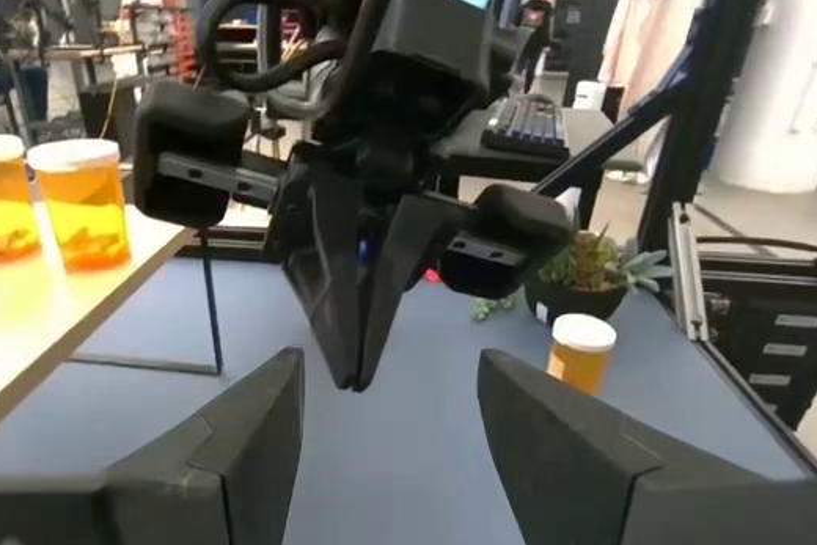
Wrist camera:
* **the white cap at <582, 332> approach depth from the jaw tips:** 0.26 meters
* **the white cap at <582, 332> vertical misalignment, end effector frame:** 0.12 meters down
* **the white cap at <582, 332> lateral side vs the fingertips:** right
